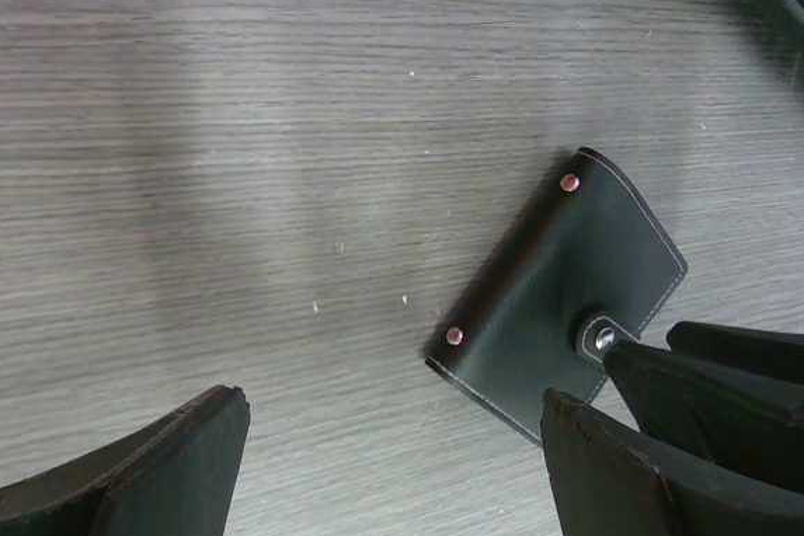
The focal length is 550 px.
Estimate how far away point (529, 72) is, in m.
0.20
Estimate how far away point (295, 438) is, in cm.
20.8
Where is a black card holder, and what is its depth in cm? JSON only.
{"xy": [575, 282], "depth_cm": 22.1}
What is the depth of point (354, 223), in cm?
19.1
